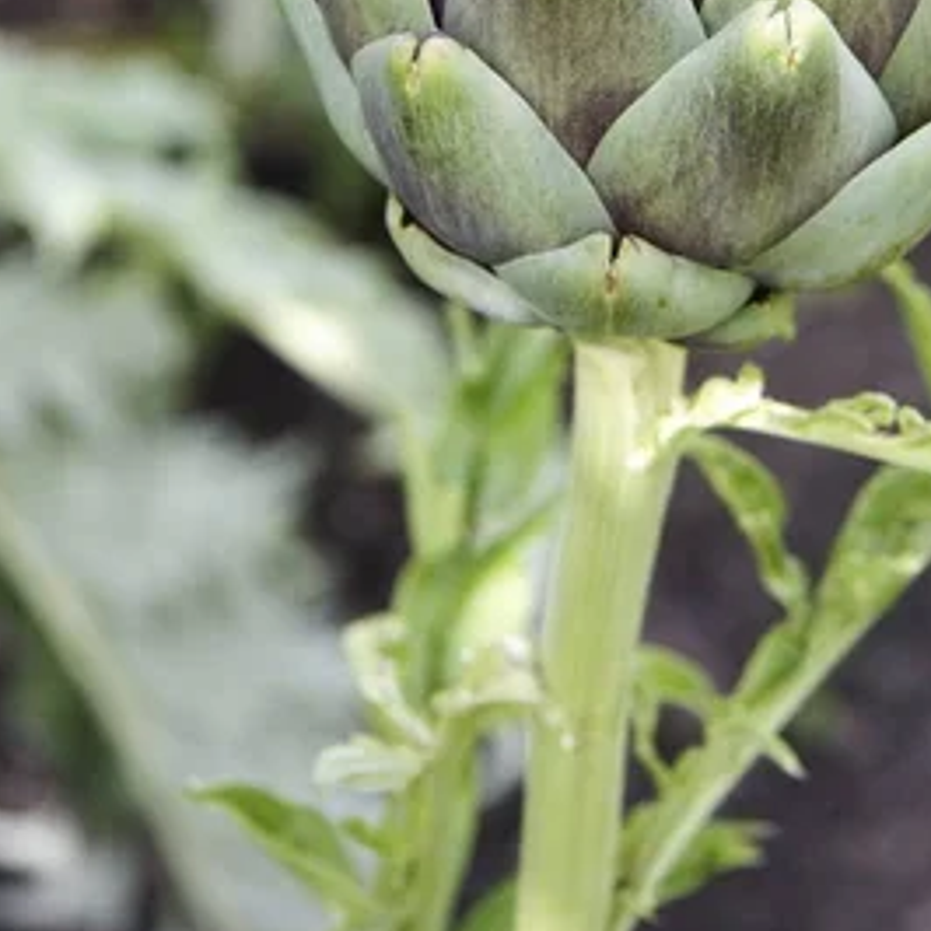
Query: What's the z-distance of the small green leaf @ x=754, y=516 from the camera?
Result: About 50.8 centimetres
